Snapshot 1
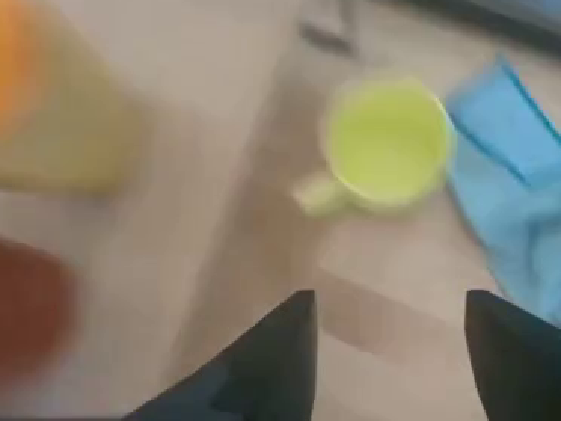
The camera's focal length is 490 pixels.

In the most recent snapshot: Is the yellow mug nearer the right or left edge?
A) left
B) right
B
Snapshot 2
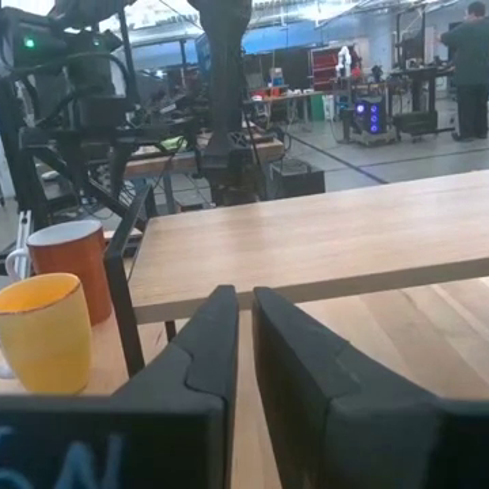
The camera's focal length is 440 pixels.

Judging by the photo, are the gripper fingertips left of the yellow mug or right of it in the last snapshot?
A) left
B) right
B
